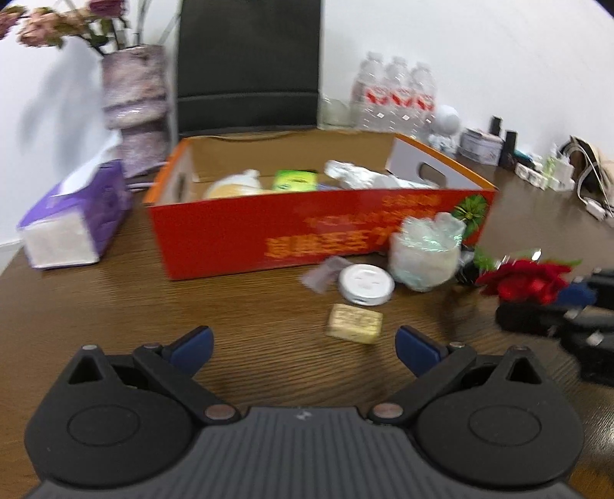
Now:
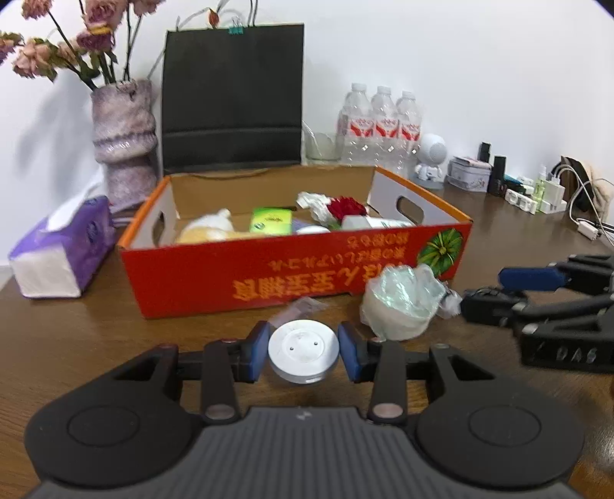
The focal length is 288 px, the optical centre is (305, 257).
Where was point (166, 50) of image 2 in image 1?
[182, 14]
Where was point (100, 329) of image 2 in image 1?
[122, 294]
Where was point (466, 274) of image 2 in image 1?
[486, 241]
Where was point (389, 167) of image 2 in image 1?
[406, 135]
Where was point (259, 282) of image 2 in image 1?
[294, 240]
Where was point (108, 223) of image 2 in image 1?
[123, 187]
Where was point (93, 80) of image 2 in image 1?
[102, 47]
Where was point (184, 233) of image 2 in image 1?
[211, 191]
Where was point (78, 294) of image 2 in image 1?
[94, 259]
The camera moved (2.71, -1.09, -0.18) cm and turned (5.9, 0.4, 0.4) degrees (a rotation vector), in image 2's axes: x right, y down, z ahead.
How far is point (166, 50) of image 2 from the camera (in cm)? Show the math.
Same point in image 1: (182, 14)
Lens distortion: too large to triangulate
Depth ≈ 36.2 cm
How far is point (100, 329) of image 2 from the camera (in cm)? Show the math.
Same point in image 1: (122, 294)
Lens distortion: too large to triangulate
Depth ≈ 20.7 cm
